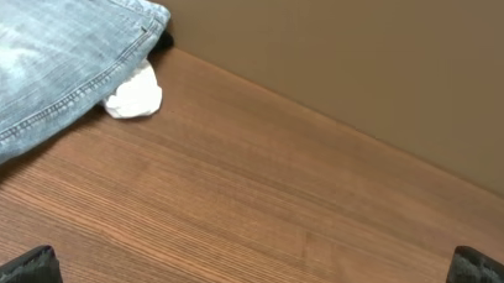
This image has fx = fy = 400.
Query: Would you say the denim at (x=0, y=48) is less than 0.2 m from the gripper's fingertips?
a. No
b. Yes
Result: a
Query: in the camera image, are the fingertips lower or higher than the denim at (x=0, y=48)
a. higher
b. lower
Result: b
